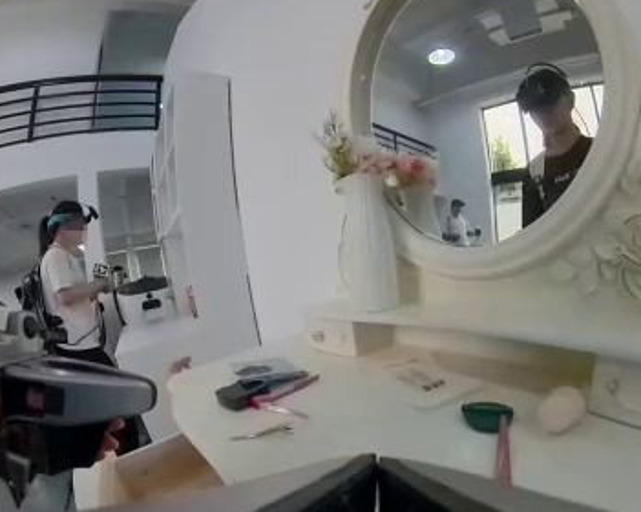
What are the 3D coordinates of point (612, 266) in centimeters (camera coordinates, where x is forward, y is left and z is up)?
(23.5, -36.2, 1.2)

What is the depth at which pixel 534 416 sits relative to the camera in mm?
203

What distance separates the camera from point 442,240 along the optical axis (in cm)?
46.8

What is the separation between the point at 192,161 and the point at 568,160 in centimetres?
129.2

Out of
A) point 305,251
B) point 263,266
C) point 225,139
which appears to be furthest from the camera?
point 225,139

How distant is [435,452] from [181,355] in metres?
1.136

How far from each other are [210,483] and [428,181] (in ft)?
2.214

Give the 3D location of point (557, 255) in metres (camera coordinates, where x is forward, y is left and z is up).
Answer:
(0.297, -0.319, 0.019)

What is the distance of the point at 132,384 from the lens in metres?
0.172

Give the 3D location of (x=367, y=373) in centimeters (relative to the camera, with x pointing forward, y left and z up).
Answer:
(41.3, -7.3, -18.9)

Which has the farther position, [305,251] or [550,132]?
[305,251]

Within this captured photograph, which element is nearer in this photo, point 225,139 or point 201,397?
point 201,397

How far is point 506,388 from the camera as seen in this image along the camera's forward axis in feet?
0.891

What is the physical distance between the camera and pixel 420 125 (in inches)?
19.85

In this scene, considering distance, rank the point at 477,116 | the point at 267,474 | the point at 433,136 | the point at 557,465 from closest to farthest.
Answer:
1. the point at 557,465
2. the point at 267,474
3. the point at 477,116
4. the point at 433,136

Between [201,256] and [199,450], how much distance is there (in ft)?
3.268

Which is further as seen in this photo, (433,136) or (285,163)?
(285,163)

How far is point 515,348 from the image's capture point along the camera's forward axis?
33.8cm

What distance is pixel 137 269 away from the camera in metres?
3.260

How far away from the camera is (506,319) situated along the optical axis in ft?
0.989

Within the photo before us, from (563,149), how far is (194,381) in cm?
74.8

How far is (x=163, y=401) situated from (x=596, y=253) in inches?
54.75

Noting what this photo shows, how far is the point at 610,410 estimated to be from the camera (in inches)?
6.00
